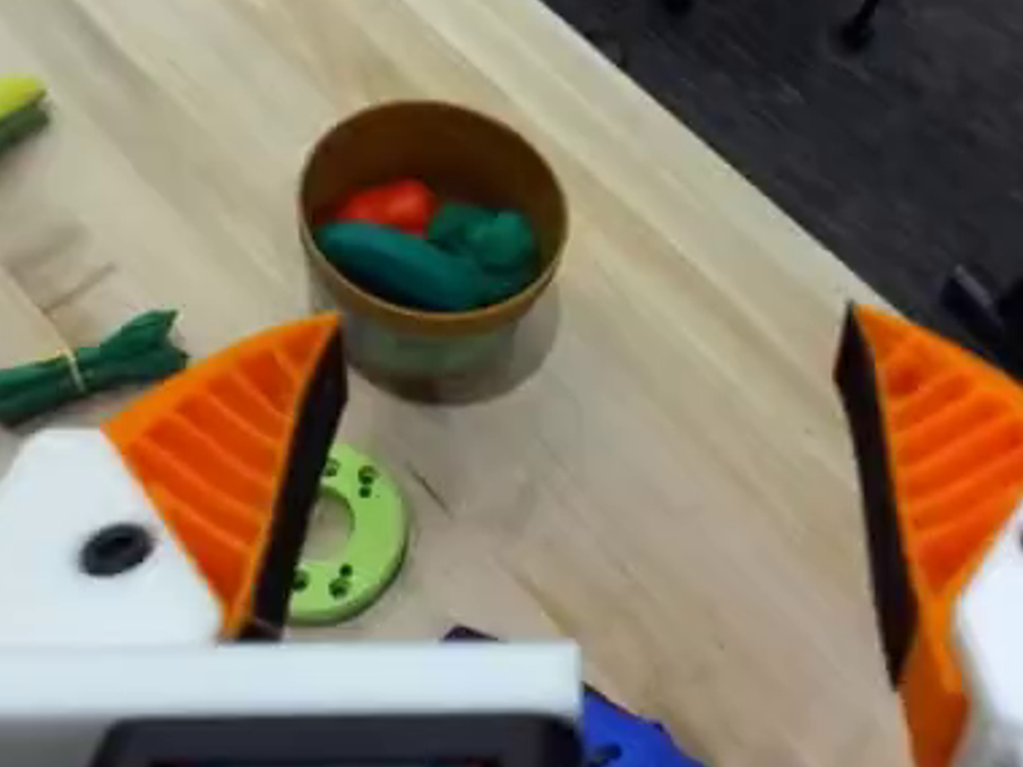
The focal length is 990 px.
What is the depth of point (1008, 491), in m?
0.13
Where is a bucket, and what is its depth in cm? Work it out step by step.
Position in the image: (434, 143)
Edges: (433, 103), (433, 378)
Span in the image = 378 − 103 = 275 px
True span ≈ 15.1 cm
Depth = focal length × true span / span in the image = 990 × 15.1 / 275 = 54.4 cm
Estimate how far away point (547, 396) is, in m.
0.57
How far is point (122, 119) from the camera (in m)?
0.61
